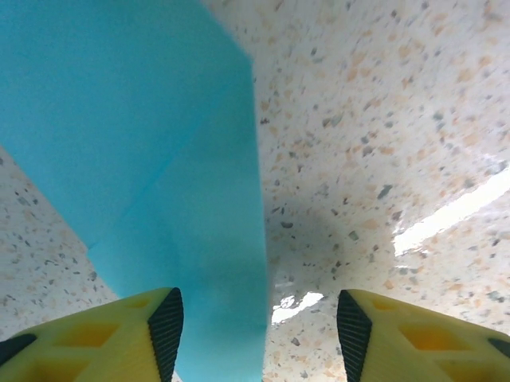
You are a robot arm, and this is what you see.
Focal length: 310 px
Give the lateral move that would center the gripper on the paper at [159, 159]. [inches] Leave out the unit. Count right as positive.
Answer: -1.4
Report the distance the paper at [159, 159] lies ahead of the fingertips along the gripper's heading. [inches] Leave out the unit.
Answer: 1.4
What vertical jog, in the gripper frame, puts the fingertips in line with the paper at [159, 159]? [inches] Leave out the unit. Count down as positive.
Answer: -1.3
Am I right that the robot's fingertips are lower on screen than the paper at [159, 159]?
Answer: yes
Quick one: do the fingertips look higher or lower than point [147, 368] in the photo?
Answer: higher
